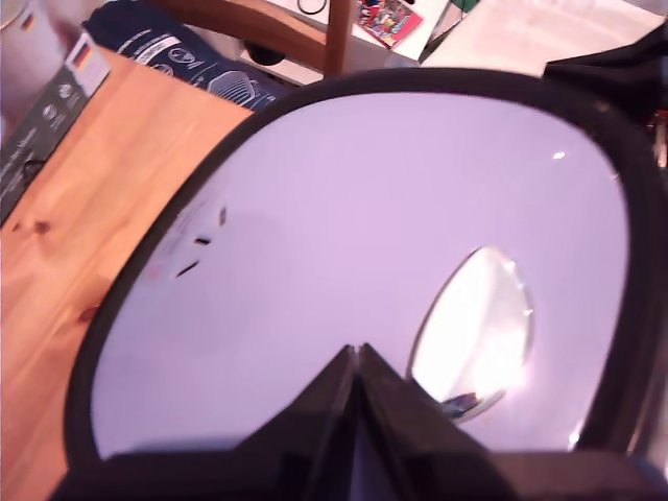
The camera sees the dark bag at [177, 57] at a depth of 61.6cm.
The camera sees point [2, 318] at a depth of 40.8cm.
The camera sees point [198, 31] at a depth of 72.0cm.
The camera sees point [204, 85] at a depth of 60.2cm.
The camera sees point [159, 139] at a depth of 48.1cm.
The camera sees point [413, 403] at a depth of 9.5cm.
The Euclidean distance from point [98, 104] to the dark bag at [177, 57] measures 16.6cm.
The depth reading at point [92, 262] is 43.1cm.
